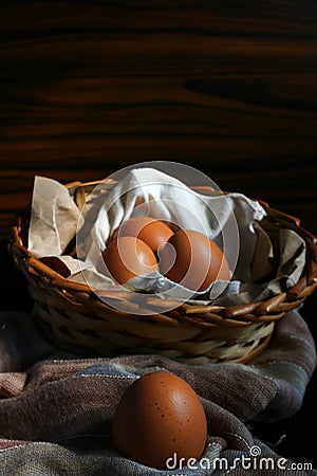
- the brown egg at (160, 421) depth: 497 millimetres.
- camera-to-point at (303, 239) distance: 649 millimetres.
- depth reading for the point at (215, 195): 695 millimetres.
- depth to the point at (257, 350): 627 millimetres.
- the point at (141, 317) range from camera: 562 millimetres.
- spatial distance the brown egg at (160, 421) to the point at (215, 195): 231 millimetres.
